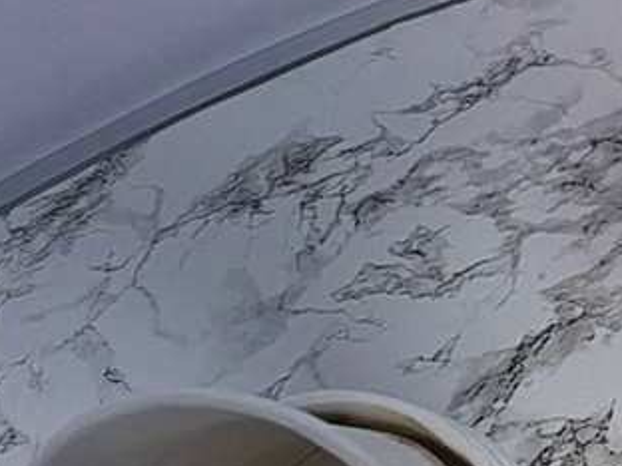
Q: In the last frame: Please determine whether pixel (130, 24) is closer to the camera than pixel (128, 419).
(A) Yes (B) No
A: B
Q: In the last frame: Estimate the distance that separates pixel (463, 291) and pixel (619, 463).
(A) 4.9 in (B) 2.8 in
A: A
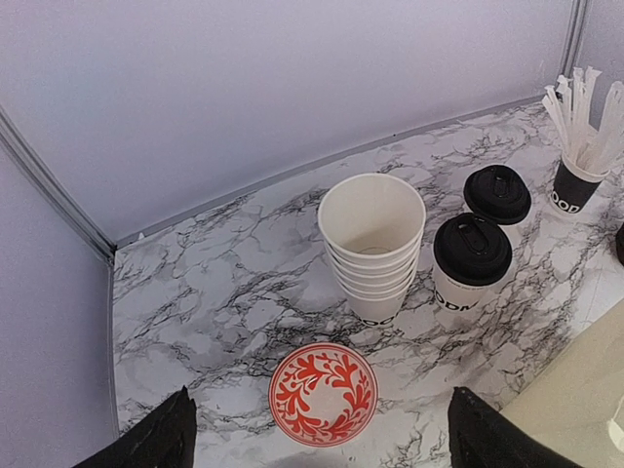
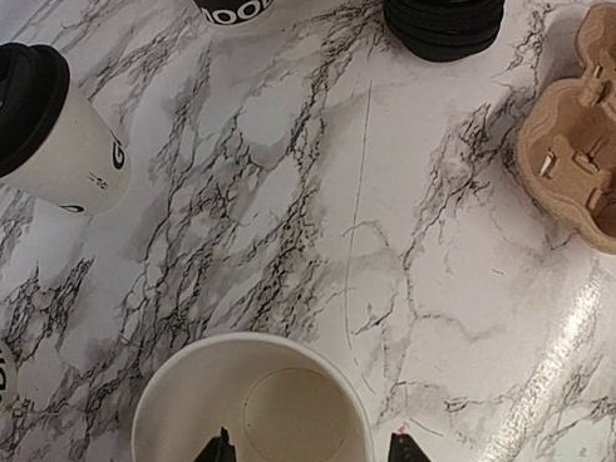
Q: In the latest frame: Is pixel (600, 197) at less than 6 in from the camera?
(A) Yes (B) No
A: B
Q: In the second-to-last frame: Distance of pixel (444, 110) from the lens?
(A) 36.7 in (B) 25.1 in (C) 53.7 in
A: B
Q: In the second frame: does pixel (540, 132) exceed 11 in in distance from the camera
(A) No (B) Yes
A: B
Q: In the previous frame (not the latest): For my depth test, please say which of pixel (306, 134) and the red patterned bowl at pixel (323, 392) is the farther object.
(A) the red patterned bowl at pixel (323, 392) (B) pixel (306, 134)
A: B
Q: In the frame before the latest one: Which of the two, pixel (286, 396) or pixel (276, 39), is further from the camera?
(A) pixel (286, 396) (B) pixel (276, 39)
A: B
